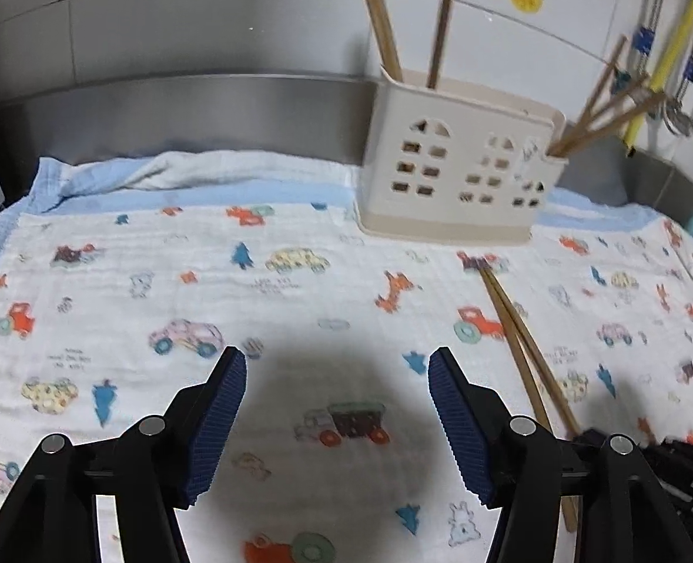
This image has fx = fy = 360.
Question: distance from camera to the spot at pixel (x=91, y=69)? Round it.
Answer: 0.27 m.

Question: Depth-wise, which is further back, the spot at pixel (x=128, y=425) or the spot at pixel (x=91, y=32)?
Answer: The spot at pixel (x=91, y=32).

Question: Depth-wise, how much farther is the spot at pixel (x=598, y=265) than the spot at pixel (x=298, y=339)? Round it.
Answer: 0.12 m.

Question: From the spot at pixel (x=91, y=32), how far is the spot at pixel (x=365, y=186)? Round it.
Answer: 0.34 m.

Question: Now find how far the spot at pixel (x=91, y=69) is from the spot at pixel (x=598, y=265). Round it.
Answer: 0.63 m.

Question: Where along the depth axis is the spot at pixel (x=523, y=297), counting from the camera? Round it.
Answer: 0.30 m.

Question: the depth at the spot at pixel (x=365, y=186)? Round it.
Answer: 0.32 m.

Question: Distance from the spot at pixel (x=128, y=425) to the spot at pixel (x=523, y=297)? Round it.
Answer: 0.32 m.

